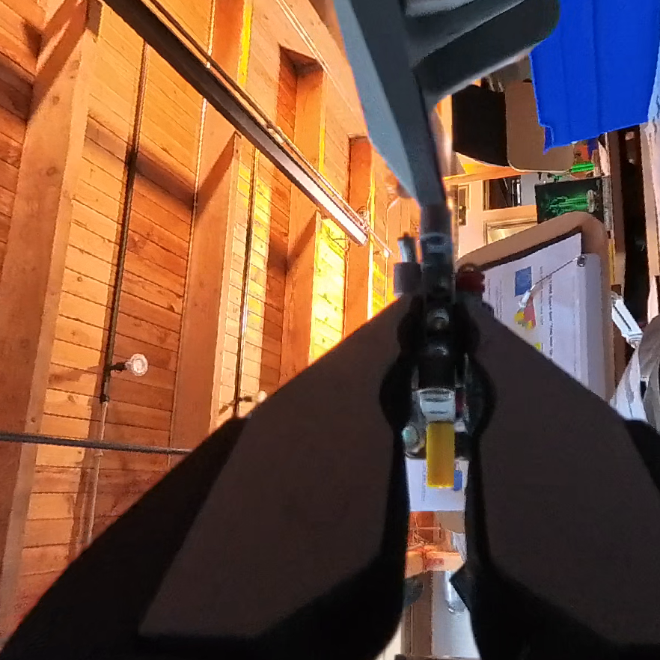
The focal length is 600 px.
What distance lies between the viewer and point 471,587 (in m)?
0.075

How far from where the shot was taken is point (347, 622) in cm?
6.8

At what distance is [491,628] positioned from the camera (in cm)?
7.2

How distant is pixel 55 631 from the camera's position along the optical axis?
7.0 centimetres

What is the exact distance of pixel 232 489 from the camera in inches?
3.35

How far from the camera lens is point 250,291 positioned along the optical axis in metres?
4.966

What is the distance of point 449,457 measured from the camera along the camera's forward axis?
0.440 feet

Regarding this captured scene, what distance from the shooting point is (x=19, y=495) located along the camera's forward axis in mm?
2824

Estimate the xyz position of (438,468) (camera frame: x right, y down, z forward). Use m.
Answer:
(0.026, 0.033, 0.135)

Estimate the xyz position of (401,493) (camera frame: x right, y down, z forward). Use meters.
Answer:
(0.010, 0.023, 0.081)

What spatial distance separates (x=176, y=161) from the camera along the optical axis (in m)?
4.421

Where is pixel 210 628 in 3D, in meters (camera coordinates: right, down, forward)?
(-0.012, 0.033, 0.067)
